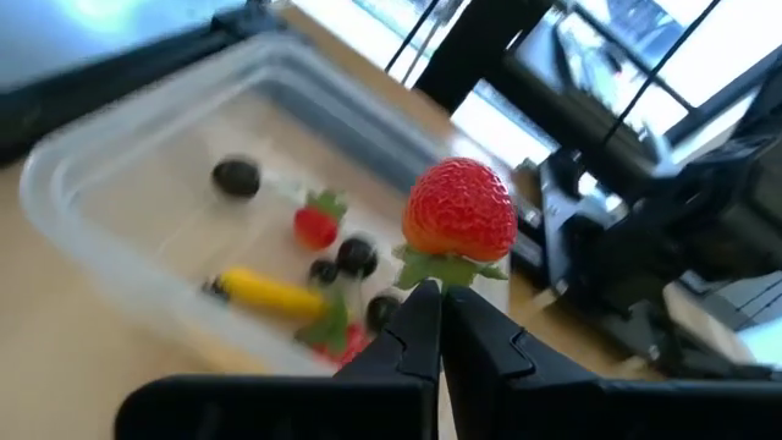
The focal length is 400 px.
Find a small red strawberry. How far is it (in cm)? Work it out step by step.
Pixel: (319, 218)
Edge pixels: (297, 211), (337, 226)
Apparent size = √((337 - 297)² + (226 - 211)²) = 43 px
True size ≈ 2.5 cm
Depth = focal length × true size / apparent size = 400 × 2.5 / 43 = 23.3 cm
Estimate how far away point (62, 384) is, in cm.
13.9
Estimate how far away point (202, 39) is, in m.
0.269
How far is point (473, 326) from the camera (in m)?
0.072
